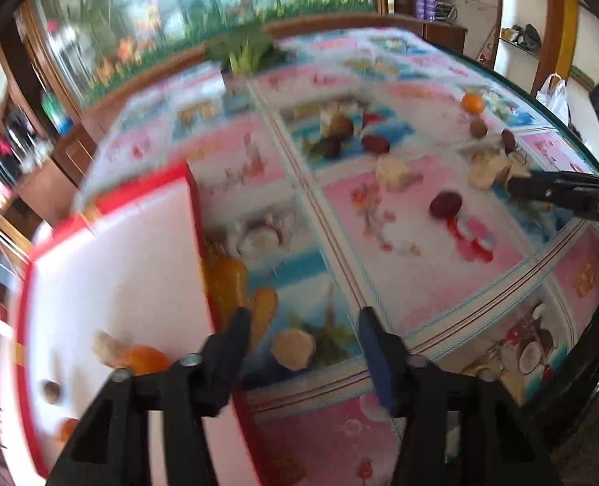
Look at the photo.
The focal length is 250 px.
Estimate the true distance between the red tray near <196, 235> and the tan cut chunk near <294, 349>.
1) 13.9 inches
2) 7.1 inches
3) 1.9 inches
4) 3.7 inches
4
Out of the tan cut chunk near <294, 349> and the spot at <178, 237>, which one is the farther away?
1) the spot at <178, 237>
2) the tan cut chunk near <294, 349>
1
From the camera's point of view, which is nearer: the spot at <275, 451> or the red tray near <196, 235>?
1) the red tray near <196, 235>
2) the spot at <275, 451>
2
